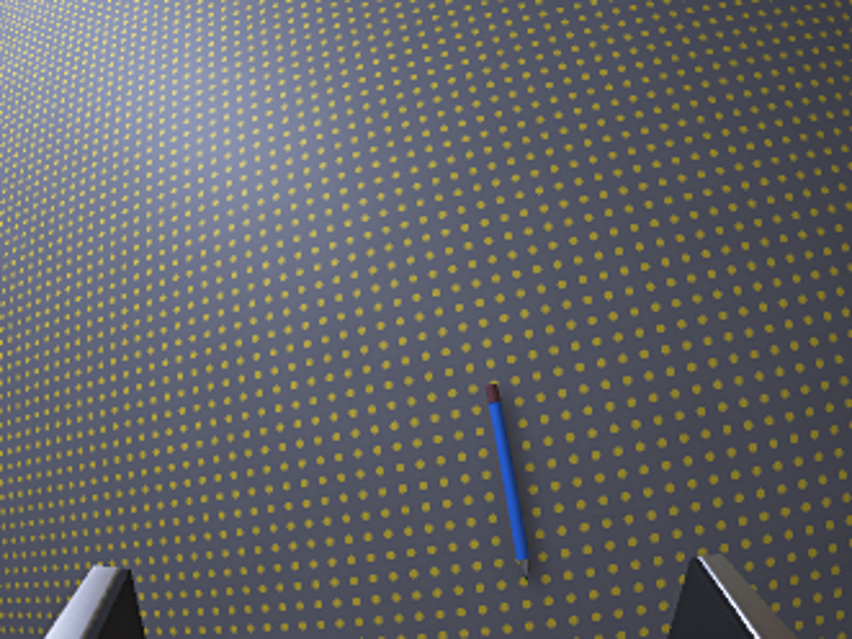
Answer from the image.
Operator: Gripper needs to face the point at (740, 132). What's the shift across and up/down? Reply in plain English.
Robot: Depth aside, aligning with the point at (740, 132) needs a move of 251 millimetres to the right and 110 millimetres up.
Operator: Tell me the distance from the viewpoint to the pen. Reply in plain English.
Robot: The camera is separated from the pen by 408 millimetres.
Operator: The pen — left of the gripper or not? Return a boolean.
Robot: false
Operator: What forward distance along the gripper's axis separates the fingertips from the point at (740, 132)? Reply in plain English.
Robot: For the fingertips to be even with the point at (740, 132), the arm must advance 336 millimetres.
